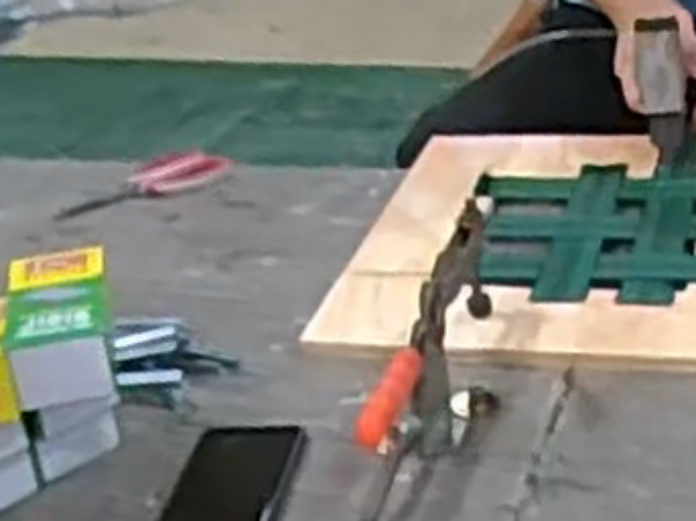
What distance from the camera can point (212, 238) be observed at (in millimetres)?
1410

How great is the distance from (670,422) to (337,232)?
46.7 centimetres

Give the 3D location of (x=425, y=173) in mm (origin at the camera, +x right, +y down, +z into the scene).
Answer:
(78, -87, 1456)

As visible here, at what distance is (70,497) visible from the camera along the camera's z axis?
3.428 ft

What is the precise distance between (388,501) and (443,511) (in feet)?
0.128

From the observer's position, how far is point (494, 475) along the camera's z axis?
1000mm

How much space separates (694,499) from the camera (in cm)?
93.8

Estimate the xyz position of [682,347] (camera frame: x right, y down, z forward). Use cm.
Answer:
(25.6, 6.8, 109.2)

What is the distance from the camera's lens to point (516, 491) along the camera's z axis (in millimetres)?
980

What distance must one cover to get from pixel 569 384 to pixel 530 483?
0.415 feet

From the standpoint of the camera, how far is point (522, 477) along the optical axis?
99.4cm

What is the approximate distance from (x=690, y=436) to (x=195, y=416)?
1.216ft

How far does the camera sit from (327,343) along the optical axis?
46.80 inches

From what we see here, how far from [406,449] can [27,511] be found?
0.258 m

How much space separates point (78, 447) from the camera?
1.070 meters

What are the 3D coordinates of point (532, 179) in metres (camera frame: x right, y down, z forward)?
(0.178, -0.078, 1.390)

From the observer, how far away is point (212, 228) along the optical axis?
4.691 feet
